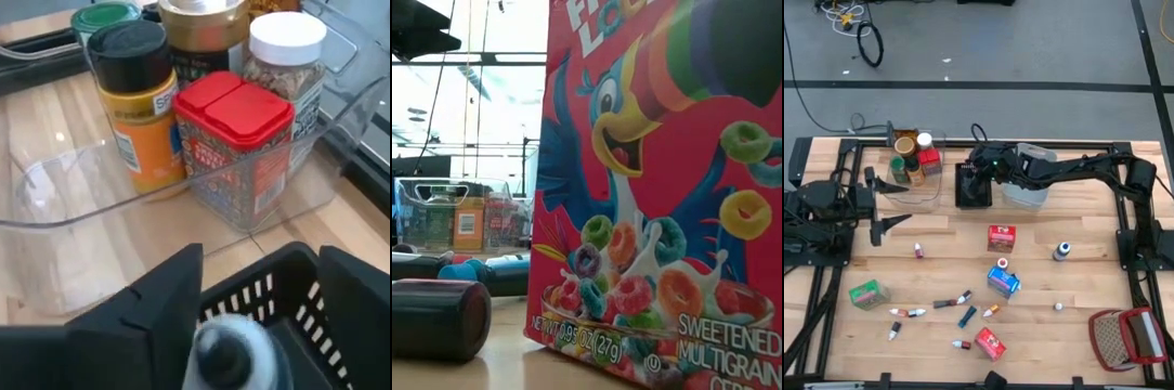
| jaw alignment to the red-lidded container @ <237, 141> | Left: 0.009 m; up: 0.018 m |
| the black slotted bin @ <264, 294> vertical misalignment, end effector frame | Down: 0.056 m |
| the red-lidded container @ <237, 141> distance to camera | 0.186 m |
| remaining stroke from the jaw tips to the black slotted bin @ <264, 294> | 0.058 m |
